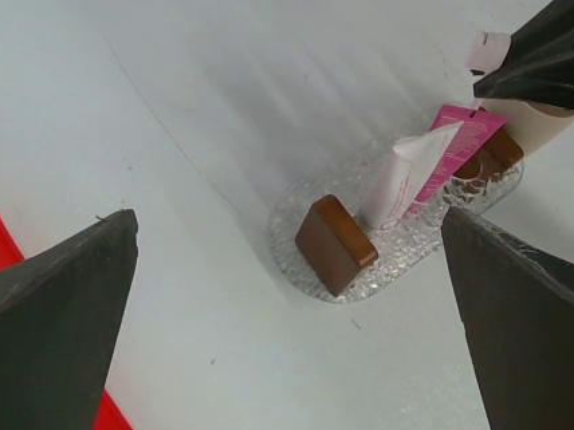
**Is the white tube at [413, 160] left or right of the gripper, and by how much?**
0.076 m to the right

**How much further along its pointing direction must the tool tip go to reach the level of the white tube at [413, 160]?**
0.126 m

